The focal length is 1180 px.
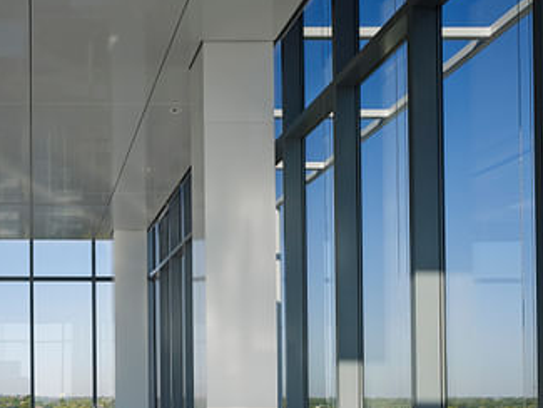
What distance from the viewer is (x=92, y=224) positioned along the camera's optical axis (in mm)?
17766

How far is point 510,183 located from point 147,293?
14097mm

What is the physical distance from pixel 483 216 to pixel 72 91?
206 inches

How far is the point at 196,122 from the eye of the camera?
894cm

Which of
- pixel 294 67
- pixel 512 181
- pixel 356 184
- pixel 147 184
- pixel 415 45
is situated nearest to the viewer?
pixel 512 181

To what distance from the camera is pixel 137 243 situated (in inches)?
742

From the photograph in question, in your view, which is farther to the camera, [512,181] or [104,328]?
[104,328]

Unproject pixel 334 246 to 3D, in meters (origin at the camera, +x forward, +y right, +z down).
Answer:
(7.71, 0.41, 0.28)

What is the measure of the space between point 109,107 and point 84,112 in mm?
309

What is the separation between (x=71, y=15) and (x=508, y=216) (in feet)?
12.7

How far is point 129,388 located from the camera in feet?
61.1

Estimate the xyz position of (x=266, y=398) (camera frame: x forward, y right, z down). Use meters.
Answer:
(8.41, -0.04, 1.38)

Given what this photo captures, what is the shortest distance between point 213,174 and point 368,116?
5.59 ft

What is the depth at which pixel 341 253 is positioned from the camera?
24.8ft

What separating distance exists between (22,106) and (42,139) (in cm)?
144

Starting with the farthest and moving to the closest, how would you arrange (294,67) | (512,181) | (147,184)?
(147,184), (294,67), (512,181)

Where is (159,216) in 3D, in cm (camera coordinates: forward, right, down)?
(1718, -163, 18)

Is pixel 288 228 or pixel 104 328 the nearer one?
pixel 288 228

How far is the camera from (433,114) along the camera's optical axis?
240 inches

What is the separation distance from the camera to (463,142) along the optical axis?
568 cm

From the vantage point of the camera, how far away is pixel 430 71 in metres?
6.11

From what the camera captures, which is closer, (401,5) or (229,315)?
(401,5)

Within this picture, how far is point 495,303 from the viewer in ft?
17.3
